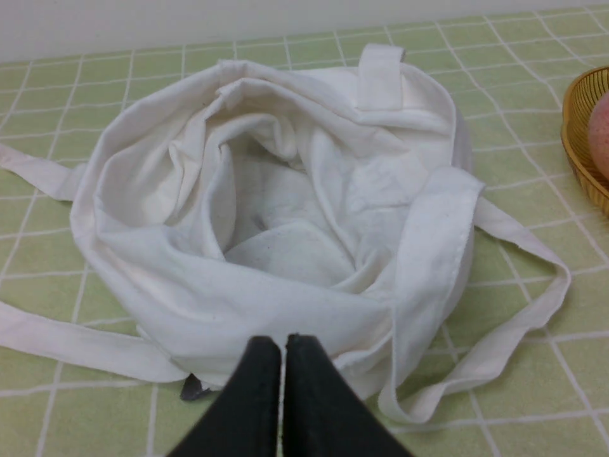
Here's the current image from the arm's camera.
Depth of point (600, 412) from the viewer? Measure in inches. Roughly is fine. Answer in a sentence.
The camera is separated from point (600, 412) by 10 inches.
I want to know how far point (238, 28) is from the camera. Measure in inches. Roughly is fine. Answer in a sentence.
Seen from the camera, point (238, 28) lies at a depth of 22 inches.
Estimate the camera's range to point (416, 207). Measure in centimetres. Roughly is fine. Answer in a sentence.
Along the camera's viewing axis, point (416, 207) is 24 centimetres out.
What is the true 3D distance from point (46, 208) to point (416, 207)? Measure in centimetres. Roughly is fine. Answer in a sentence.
In the real scene, point (46, 208) and point (416, 207) are separated by 25 centimetres, point to point.
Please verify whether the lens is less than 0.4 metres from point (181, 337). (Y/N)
Y
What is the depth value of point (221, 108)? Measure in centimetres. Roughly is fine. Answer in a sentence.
Point (221, 108) has a depth from the camera of 32 centimetres.
